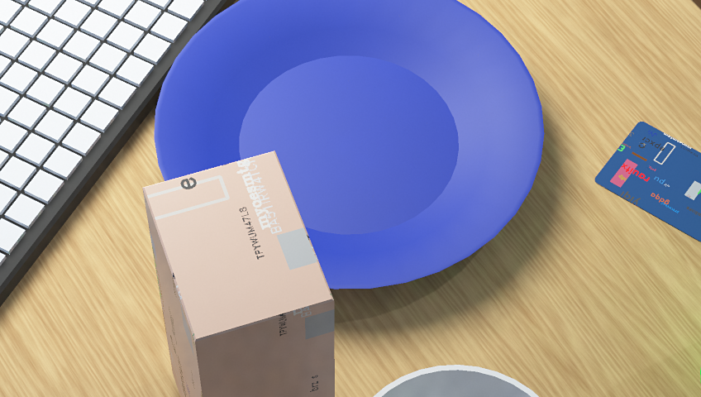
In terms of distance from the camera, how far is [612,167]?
1053mm

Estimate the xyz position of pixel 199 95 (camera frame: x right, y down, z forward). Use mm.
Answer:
(-89, -60, 1063)

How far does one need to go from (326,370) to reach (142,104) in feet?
0.910

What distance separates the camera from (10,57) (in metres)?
1.079

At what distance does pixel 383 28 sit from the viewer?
1.097 meters

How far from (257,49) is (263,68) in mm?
12

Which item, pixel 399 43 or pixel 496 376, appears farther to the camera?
pixel 399 43

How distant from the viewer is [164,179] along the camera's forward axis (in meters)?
1.019

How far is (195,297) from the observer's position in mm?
795

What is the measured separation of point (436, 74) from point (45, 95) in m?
0.231

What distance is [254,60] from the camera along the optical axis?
3.559 feet

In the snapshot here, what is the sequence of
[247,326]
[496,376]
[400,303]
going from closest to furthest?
1. [247,326]
2. [496,376]
3. [400,303]

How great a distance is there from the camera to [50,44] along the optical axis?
3.553 feet

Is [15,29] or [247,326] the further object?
[15,29]

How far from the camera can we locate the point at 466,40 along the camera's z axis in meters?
1.084

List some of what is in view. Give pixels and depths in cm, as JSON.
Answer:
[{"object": "plate", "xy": [363, 125], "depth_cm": 106.5}]

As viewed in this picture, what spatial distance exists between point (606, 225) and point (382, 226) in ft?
0.420

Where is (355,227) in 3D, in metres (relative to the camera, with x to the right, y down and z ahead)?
(0.003, 0.016, 1.025)
